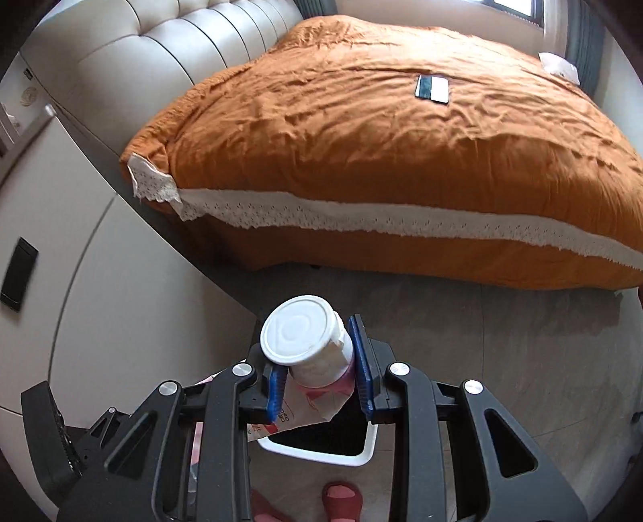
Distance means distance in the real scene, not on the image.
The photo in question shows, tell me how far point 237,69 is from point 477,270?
0.951 metres

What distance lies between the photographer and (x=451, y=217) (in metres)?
0.388

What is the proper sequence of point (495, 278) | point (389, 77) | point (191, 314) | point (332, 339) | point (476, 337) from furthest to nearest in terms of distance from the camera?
point (476, 337)
point (495, 278)
point (389, 77)
point (191, 314)
point (332, 339)

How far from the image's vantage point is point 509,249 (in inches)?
16.30

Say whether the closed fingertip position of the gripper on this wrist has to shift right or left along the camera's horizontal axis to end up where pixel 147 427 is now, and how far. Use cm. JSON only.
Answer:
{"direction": "left", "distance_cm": 5.2}

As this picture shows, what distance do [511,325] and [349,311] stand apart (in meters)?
0.557

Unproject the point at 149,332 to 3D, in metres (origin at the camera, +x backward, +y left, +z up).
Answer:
(-0.315, 0.273, -0.109)

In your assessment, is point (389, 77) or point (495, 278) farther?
point (495, 278)

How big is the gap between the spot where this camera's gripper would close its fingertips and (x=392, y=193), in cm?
31.8

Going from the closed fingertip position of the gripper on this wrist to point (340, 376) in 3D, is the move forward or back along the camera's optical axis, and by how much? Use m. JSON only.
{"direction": "back", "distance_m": 0.036}

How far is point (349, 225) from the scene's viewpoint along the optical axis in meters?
0.460

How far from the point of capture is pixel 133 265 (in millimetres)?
284

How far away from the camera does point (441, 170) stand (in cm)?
33.4

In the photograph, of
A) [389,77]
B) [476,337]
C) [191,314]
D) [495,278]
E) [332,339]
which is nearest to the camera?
[332,339]

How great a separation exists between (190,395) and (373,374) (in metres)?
0.064

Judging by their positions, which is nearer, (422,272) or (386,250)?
(386,250)

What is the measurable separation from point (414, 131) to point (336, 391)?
0.400 m

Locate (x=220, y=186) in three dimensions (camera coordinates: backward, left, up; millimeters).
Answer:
(-430, 193, 150)

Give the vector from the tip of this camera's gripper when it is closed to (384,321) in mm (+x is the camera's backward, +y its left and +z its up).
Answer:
(-586, -193, -138)

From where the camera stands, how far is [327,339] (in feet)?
0.276

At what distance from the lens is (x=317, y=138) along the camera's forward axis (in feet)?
1.251

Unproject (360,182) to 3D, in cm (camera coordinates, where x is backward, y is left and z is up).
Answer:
(-38.2, -6.5, 13.1)

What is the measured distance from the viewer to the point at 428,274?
61.2cm

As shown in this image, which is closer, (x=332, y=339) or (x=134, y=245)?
(x=332, y=339)

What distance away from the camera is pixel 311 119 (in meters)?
0.400

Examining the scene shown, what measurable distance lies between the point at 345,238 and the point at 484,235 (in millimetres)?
292

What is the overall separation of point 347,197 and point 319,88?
30.3cm
